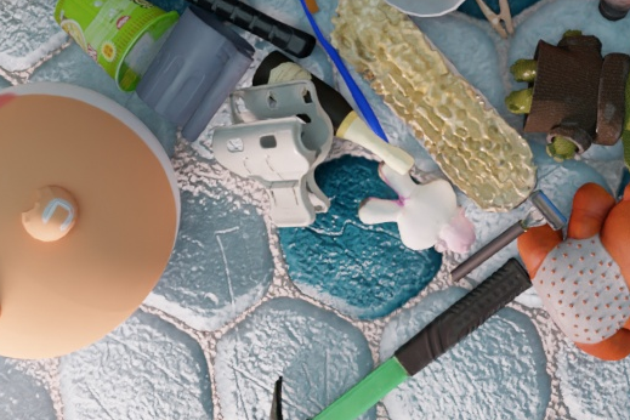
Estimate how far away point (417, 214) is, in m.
1.105
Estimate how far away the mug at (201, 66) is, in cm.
112.9
